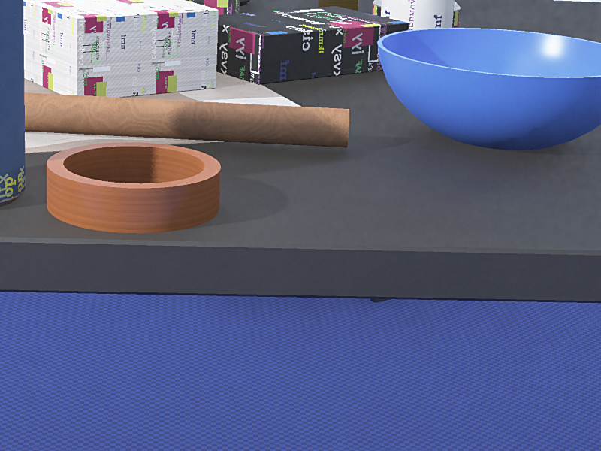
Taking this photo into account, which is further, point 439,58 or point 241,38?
point 241,38

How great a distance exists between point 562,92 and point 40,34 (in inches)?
15.46

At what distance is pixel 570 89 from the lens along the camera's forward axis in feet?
2.749

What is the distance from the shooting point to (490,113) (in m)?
0.849

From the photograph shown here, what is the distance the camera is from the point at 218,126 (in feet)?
2.816

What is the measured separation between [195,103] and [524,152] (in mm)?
220

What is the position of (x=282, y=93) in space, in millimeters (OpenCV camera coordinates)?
(-14, -101, 1028)

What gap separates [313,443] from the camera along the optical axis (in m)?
2.102

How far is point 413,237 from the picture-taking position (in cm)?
70.6

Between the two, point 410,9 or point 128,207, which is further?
point 410,9

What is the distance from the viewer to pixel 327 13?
1162 mm

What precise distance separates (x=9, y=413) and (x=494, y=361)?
0.876m

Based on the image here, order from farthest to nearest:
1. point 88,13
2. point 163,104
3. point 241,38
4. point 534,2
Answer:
point 534,2, point 241,38, point 88,13, point 163,104

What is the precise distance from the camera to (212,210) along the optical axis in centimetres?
71.5

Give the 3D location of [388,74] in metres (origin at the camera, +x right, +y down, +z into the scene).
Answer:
(0.059, -0.101, 0.896)

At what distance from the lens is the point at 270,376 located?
233.5 centimetres

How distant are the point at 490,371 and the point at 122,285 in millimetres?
1792

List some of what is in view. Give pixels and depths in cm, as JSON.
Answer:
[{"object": "bowl", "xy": [492, 96], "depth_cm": 84.0}]
